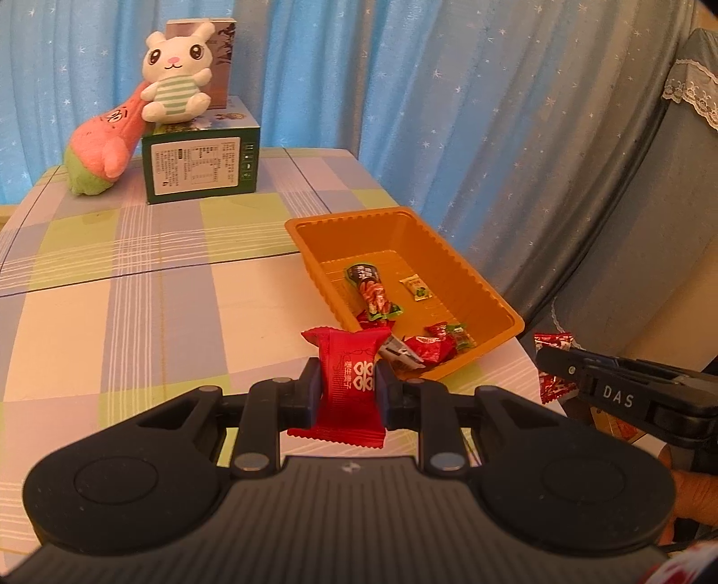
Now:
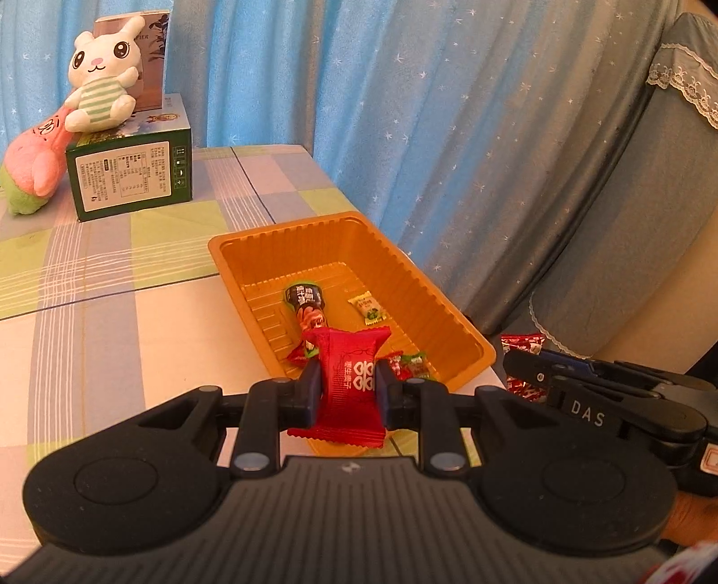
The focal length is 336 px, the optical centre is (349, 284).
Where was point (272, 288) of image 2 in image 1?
[335, 267]
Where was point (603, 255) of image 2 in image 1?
[621, 261]
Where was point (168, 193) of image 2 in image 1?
[235, 184]
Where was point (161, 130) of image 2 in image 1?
[233, 126]
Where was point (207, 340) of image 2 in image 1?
[281, 306]
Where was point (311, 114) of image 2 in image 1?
[358, 122]
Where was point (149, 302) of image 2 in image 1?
[224, 274]
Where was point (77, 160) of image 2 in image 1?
[153, 147]
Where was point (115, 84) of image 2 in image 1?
[190, 82]
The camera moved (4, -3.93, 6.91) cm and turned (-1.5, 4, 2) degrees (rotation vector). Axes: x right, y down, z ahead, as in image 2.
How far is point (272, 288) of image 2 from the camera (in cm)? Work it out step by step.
Match in image 1: (335, 267)
Lens distortion: small
Without the rotation = (335, 267) rotated by (1.5, -4, -2) degrees = (311, 259)
Disparity in x = 311 - 272 = 39 px
Pixels from centre = 311 - 349 = -38 px
Depth = (focal length * move right - pixels from centre * move ahead) / disparity = (336 * 4 - (-38) * 6.91) / 39 = (1344 - (-262.58)) / 39 = 1606.58 / 39 = 41.2 cm
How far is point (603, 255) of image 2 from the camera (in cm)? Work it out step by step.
Match in image 1: (621, 261)
Lens distortion: too large to triangulate
Depth ≈ 83.7 cm
